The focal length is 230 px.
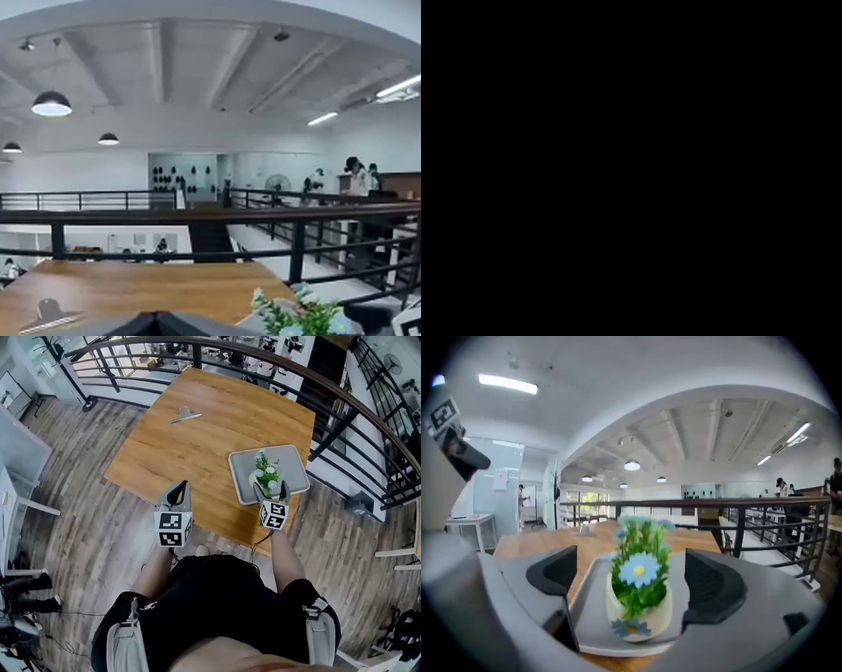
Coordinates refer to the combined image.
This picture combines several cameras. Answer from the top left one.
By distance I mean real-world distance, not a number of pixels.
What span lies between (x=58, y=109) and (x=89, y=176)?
4224 mm

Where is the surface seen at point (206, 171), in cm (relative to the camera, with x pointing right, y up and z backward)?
(-11.8, -12.0, -758.6)

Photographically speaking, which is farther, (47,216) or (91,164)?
(91,164)

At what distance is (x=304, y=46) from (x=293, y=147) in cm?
374.8

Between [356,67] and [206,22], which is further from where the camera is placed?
[356,67]

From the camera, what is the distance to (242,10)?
137.4 cm

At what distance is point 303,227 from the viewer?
4.107ft

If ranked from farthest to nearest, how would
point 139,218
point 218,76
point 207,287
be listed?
point 218,76 > point 139,218 > point 207,287

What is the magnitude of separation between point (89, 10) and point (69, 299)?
5.048 feet

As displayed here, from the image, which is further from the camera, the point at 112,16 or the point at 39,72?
the point at 39,72

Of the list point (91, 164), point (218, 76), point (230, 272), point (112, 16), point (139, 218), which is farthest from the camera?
point (91, 164)

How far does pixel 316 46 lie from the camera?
4.196 m

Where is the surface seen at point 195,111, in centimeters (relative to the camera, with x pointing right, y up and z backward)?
(-41.8, 171.9, -708.7)

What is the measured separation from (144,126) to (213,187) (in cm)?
286.9

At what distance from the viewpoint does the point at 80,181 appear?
6.384 metres

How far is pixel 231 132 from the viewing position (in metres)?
7.235

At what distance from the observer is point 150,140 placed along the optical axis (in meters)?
6.739

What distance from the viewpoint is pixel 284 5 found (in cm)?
133.1

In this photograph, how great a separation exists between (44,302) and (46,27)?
5.364 ft

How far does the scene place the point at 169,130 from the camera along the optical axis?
6.870 metres

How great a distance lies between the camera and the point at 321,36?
12.771 ft

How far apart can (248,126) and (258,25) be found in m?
3.925

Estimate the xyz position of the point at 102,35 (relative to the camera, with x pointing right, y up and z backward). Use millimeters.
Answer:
(-1765, 2379, -3576)
